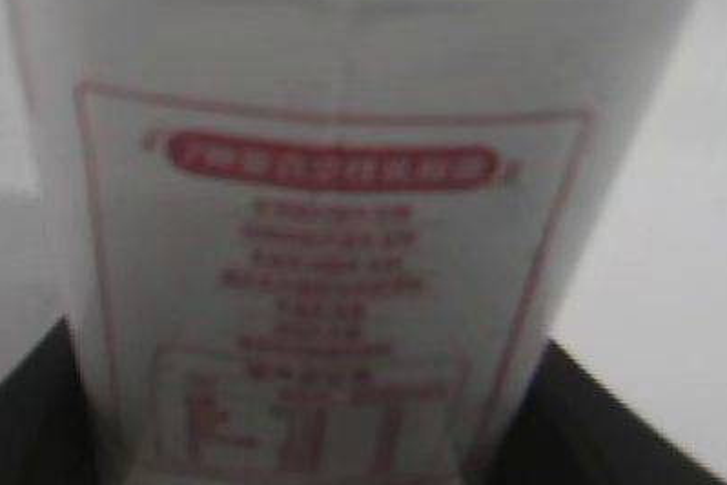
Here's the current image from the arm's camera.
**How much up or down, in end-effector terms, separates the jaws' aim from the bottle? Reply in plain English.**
Move 4.5 centimeters up.

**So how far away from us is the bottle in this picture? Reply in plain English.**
Close to 7.2 centimeters.

